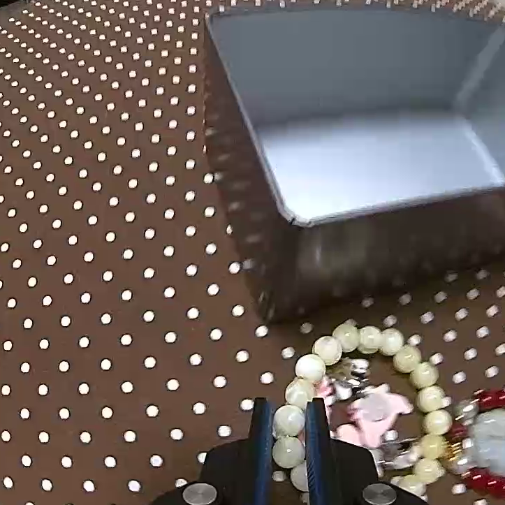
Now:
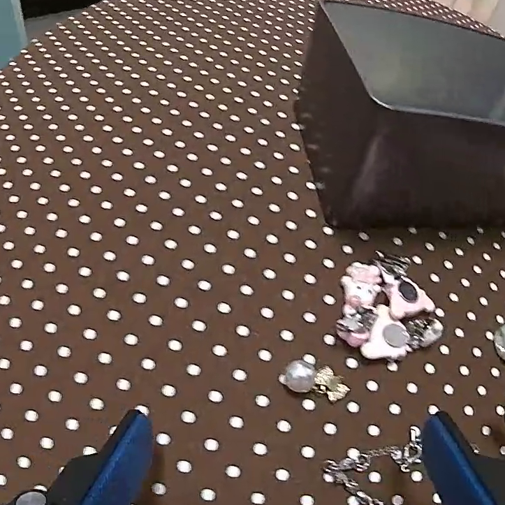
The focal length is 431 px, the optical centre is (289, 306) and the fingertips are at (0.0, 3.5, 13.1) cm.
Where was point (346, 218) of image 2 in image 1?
[282, 311]
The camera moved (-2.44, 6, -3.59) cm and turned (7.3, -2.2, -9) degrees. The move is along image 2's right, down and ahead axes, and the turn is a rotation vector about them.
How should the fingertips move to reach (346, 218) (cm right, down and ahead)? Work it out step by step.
In image 1: (282, 311)
Lens distortion: small
Without the rotation = (282, 311) rotated by (-7.3, 2.2, 9) degrees = (293, 366)
Disparity in y = 366 − 218 = 148 px
Pixels from centre = 366 − 306 = 60 px
Depth = (focal length × move down − pixels from centre × move ahead) ÷ disparity = (431 × 6 − 60 × (-3.59)) ÷ 148 = (2586 − (-215.4)) ÷ 148 = 2801.4 ÷ 148 = 18.9 cm
Right of the camera = (x − centre x) × depth ÷ focal length = (346 − 289) × 18.9 ÷ 431 = 2.5 cm
Down from the camera = (y − centre y) × depth ÷ focal length = (218 − 306) × 18.9 ÷ 431 = -3.9 cm
From the fingertips = (right, down, depth) − fingertips = (2.5, -3.9, 18.9) − (0.0, 3.5, 13.1) = (2.5, -7.4, 5.8) cm
Is that point where the fingertips would close? no
